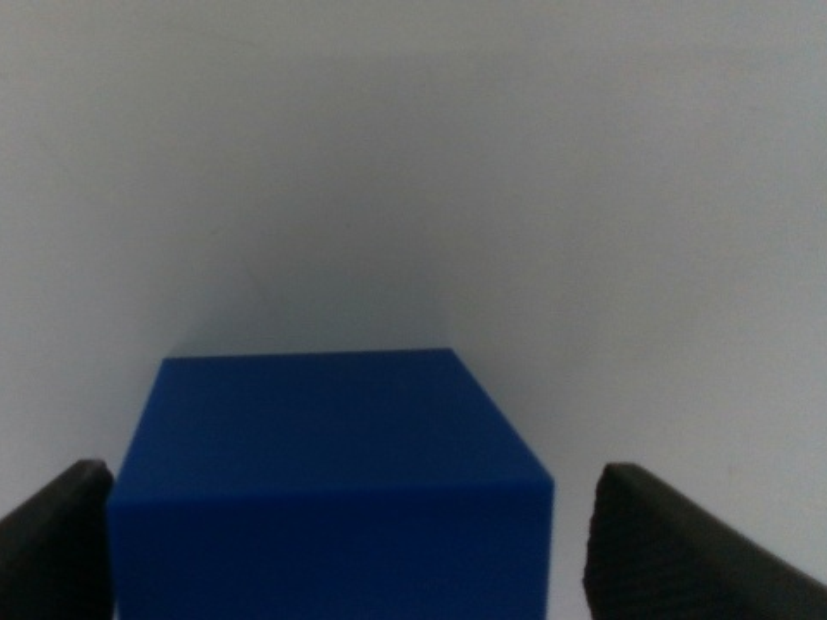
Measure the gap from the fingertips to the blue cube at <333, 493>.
2.2 cm.
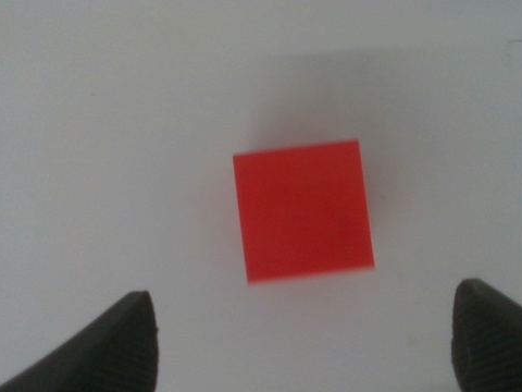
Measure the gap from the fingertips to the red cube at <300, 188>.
8.0 cm.
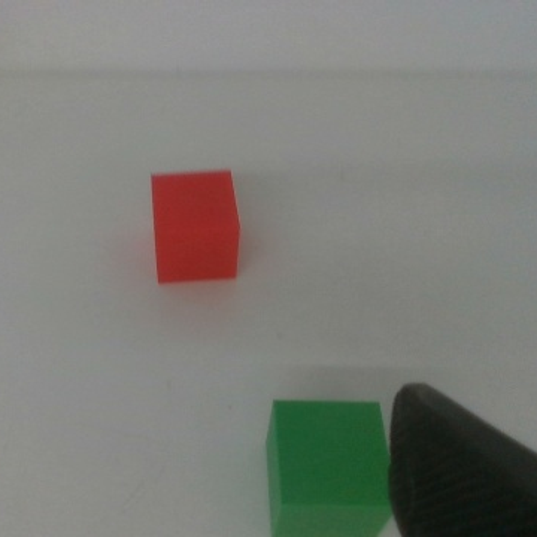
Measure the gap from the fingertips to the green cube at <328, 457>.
21.0 cm.
